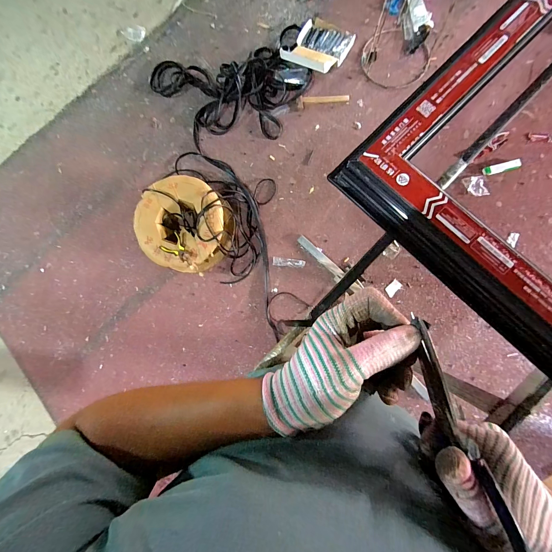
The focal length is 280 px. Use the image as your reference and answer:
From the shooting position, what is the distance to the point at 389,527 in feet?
0.625

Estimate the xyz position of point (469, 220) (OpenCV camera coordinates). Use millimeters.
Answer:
(334, -96, 480)

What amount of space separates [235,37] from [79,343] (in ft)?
6.833

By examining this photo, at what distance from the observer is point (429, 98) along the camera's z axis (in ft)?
1.688

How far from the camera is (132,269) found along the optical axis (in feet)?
5.307

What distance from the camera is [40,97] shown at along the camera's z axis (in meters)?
1.831

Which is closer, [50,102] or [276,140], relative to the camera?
[276,140]

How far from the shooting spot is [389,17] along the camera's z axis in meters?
1.646

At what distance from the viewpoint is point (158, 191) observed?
1467 mm

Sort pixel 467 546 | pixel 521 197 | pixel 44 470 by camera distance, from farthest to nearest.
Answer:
pixel 521 197, pixel 44 470, pixel 467 546

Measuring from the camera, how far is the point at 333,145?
155.1 centimetres

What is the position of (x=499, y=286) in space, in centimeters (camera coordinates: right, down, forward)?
(38.3, 1.9, 47.6)

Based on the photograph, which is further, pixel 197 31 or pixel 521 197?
pixel 197 31

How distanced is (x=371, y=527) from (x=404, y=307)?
1364mm

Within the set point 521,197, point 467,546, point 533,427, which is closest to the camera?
point 467,546

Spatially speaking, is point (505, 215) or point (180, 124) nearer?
point (505, 215)

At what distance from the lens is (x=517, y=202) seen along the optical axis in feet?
4.769

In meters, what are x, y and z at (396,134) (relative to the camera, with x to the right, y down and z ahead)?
(0.222, -0.261, 0.511)

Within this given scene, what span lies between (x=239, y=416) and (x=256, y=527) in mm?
103

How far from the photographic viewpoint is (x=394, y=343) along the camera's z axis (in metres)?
0.208

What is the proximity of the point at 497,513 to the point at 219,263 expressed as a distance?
4.714 ft

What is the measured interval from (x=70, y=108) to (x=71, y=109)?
0.57 inches

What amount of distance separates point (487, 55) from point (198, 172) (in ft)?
4.644
